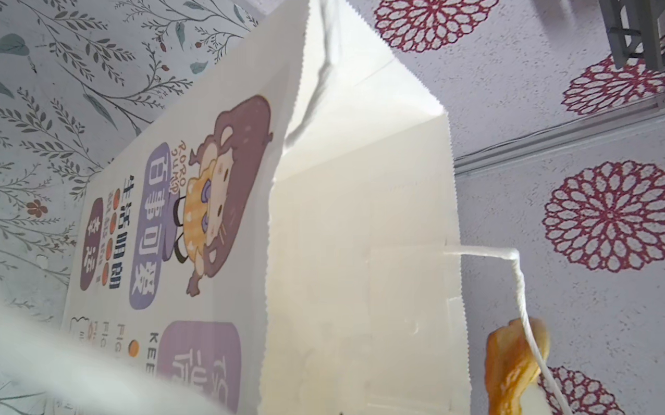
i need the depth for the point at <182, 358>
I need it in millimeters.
123 millimeters
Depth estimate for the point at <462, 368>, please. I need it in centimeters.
17.5 centimeters
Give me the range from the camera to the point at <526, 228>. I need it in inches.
35.5 inches
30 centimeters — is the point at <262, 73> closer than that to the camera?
Yes
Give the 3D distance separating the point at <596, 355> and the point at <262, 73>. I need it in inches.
34.5 inches
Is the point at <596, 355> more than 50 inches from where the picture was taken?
No
